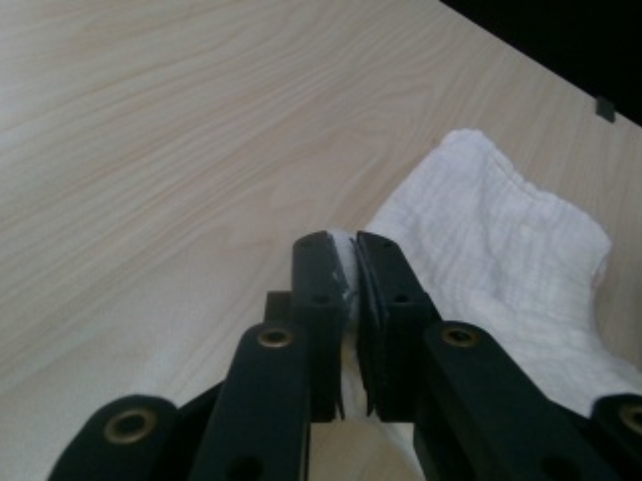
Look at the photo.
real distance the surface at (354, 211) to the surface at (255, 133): 77 mm
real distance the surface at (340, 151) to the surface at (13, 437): 220 mm
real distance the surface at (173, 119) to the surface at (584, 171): 336 mm
